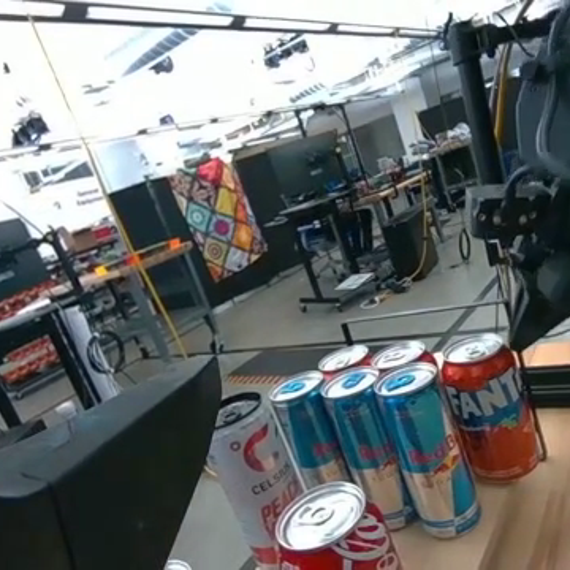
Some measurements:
Prompt: If the true camera distance of the red canned beverage near column 331, row 524 were mistakenly recorded as the distance of the blue Red Bull can near column 296, row 396, would the recorded value for the blue Red Bull can near column 296, row 396 be too low or too high?
Response: too low

Prompt: For a vector drawn from the slim blue can near column 433, row 464 to the red canned beverage near column 331, row 524 in image coordinates, does its horizontal component point left or right?
Response: left

Prompt: Viewed from the camera, which direction does the slim blue can near column 433, row 464 move if it trades places with the red canned beverage near column 331, row 524: right or left?
Response: left

